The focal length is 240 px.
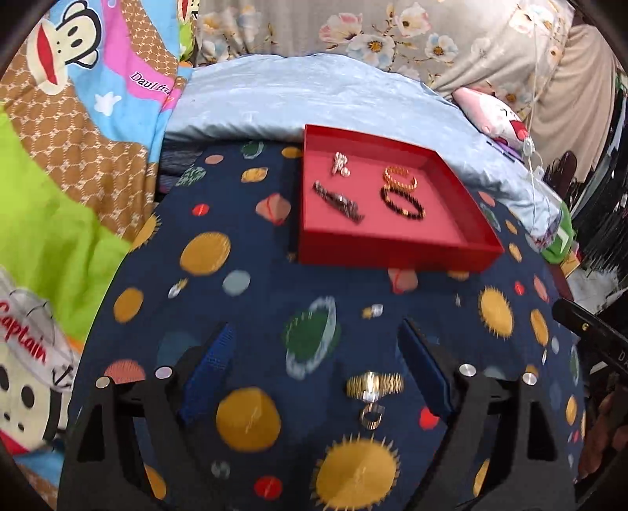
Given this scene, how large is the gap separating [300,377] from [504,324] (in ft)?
0.814

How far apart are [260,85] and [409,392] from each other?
26.54 inches

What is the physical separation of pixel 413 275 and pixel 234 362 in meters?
0.192

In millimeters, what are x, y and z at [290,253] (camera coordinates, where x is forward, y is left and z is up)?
(238, 24, 2)

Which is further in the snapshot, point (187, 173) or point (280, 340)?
point (187, 173)

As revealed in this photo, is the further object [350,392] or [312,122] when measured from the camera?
[312,122]

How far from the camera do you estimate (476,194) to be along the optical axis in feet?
1.339

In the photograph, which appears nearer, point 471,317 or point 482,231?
point 471,317

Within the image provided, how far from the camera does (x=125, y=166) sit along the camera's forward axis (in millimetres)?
260

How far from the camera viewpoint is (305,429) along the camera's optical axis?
14.1cm

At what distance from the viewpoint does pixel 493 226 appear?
346mm

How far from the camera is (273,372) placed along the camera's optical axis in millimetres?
165

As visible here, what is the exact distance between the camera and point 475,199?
0.393m

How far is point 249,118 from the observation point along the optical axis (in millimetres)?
351

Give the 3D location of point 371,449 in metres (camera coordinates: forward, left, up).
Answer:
(0.134, -0.043, -0.145)

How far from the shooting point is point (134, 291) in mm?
182

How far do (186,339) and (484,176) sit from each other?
1.996 ft

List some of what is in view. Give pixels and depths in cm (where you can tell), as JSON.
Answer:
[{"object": "ring", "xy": [371, 417]}, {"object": "silver watch", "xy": [340, 203], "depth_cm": 28.9}, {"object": "dark bead bracelet", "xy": [402, 203]}, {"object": "gold watch", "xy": [375, 383], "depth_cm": 16.2}, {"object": "light blue pillow", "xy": [314, 98], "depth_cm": 47.2}, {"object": "red tray", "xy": [393, 260], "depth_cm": 22.9}]
